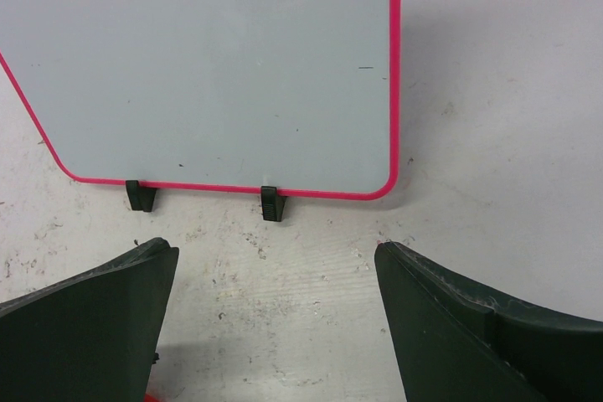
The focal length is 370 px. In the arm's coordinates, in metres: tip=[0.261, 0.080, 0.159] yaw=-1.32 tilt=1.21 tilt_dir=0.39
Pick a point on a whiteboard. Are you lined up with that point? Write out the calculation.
Whiteboard: pixel (230, 95)
Where the gripper would land if lowered vertically: (343, 280)
Gap right in the image: about -0.061 m
Gap up in the image: about 0.127 m
Image right, in the arm's axes = (cos(yaw), sin(yaw)) = (cos(-1.32), sin(-1.32)) = (0.248, -0.969)
Image up, in the arm's axes = (-sin(yaw), cos(yaw)) = (0.969, 0.248)
Move = gap right * image right + gap up * image up = -0.061 * (0.248, -0.969) + 0.127 * (0.969, 0.248) = (0.108, 0.091) m
Goal = tip + move = (0.261, 0.080) + (0.108, 0.091) = (0.369, 0.171) m
Length of the move = sqrt(0.108^2 + 0.091^2) = 0.141 m
Lined up (within 0.02 m)? 0.141 >= 0.02, so no
